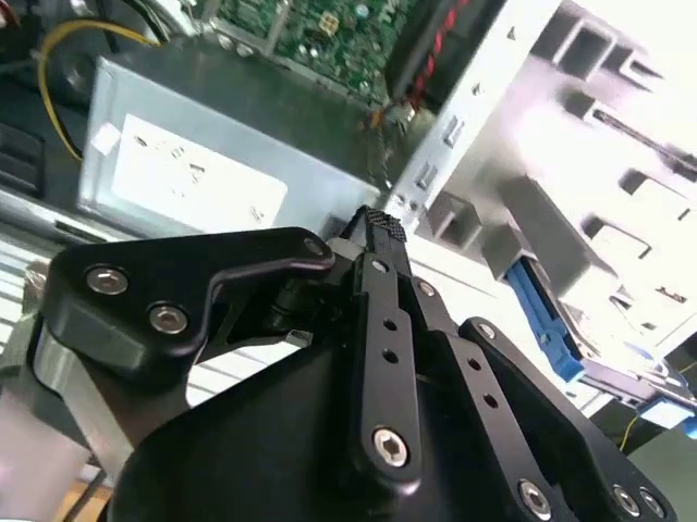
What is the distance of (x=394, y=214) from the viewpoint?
0.658 feet

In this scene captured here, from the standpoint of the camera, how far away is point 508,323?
1.485 feet

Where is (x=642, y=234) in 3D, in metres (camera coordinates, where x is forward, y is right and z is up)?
(0.378, 0.261, 0.022)

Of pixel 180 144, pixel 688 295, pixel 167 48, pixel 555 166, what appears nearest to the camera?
pixel 180 144

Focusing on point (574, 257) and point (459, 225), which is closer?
point (574, 257)

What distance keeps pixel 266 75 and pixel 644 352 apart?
324 millimetres

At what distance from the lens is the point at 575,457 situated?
88 millimetres

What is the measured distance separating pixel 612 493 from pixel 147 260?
0.315 ft

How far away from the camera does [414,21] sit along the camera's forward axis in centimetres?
23.0

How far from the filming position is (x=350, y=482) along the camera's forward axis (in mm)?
60

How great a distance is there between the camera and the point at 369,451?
0.060m

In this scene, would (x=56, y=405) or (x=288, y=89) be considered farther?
(x=288, y=89)

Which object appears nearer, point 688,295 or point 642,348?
point 642,348

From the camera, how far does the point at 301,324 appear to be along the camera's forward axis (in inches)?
4.37

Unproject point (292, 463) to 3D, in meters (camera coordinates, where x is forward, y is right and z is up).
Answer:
(0.063, -0.008, -0.030)

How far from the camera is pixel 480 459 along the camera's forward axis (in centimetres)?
7.3

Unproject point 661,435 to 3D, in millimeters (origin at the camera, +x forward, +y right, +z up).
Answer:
(1696, 1251, -702)

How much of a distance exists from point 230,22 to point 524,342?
408mm

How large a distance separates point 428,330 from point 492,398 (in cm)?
2.5

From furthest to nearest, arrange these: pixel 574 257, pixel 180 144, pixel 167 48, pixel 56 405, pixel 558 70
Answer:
pixel 558 70, pixel 574 257, pixel 167 48, pixel 180 144, pixel 56 405

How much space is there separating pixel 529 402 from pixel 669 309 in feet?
1.446

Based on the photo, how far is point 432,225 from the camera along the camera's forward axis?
35.7 centimetres

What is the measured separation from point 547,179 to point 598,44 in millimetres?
112
